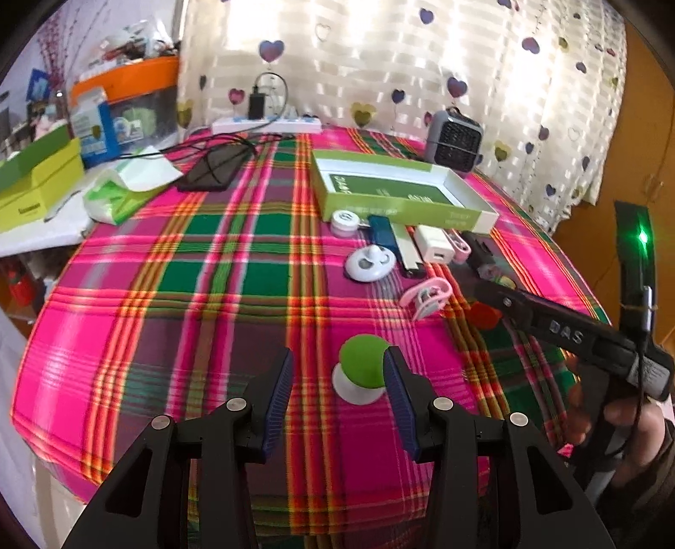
Distance of the spot at <145, 424> from the lens? (in meters) 0.106
What's the distance to the spot at <424, 408> from the camera position? (in meters) 0.073
At what distance from the camera does the spot at <501, 323> appear? (in meters) 0.207
Tell me the distance from the camera to the spot at <372, 447>. (in meters) 0.124
I'd like to know which is nearer the camera: the spot at <520, 366> or the spot at <409, 69>. spot at <520, 366>
What is the depth value of the spot at <309, 384>? (in meters) 0.148
How far is the spot at <501, 323> located from the spot at <309, 384>? (in meters) 0.181
